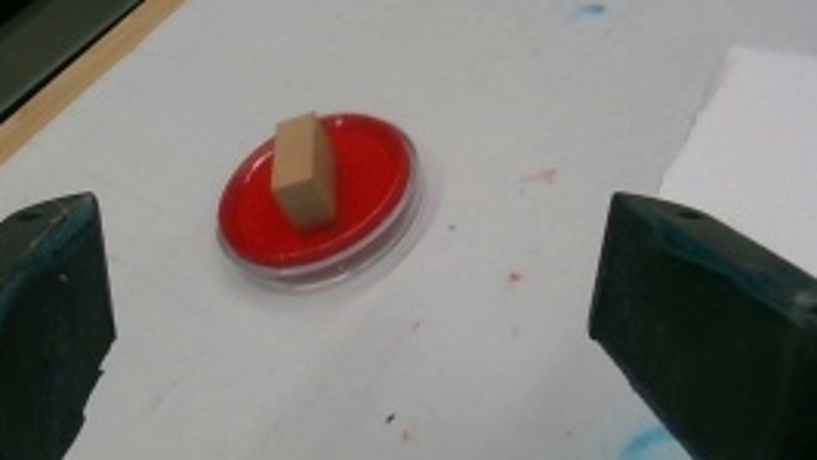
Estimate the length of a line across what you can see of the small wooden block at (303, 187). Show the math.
Real size ~ 4.1 cm
Edge pixels: (303, 115), (303, 230)
Size in the image = 230 - 115 = 115 px
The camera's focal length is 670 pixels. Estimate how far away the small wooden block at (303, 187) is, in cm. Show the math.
Depth = focal length * real size / size in the image = 670 * 4.1 / 115 = 23.9 cm
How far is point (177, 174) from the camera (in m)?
0.32
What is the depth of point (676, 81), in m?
0.23
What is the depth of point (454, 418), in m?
0.19
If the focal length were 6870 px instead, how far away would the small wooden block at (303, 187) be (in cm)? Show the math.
Depth = focal length * real size / size in the image = 6870 * 4.1 / 115 = 244.9 cm
